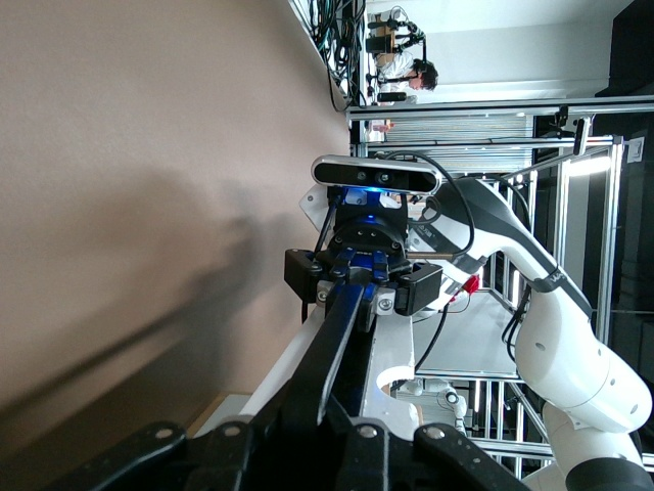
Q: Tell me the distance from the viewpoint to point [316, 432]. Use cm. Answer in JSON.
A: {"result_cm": 12.1}
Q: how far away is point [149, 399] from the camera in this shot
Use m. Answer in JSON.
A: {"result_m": 0.299}
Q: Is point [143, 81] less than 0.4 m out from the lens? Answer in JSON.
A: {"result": true}
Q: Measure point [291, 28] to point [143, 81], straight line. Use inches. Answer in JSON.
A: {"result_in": 18.8}
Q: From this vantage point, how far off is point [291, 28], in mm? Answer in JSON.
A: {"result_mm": 680}
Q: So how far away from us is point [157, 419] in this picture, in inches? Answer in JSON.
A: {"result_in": 12.2}
